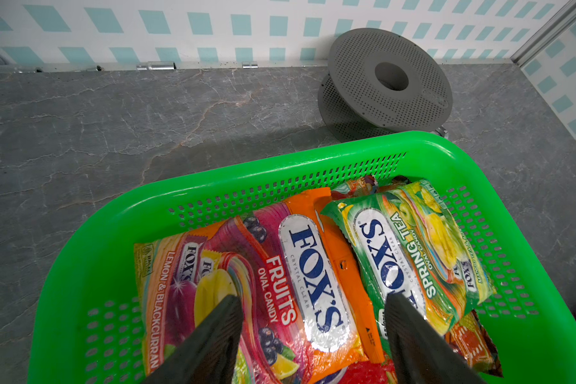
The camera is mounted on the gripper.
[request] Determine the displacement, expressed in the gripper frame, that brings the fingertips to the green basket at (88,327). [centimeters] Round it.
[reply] 14 cm to the left, 5 cm down, 2 cm forward
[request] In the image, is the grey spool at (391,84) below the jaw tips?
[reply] no
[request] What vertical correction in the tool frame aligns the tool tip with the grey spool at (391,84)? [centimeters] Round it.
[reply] 7 cm up
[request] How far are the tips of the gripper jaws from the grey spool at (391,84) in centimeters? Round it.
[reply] ~34 cm
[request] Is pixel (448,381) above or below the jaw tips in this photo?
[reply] below
